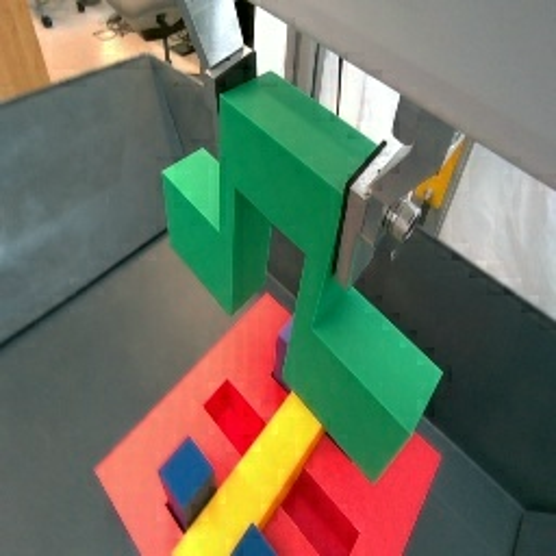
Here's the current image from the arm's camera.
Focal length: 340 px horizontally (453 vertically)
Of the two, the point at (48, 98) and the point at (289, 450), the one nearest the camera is the point at (289, 450).
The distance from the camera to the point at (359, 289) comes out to forty-three centimetres.
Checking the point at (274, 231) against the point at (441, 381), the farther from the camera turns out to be the point at (274, 231).
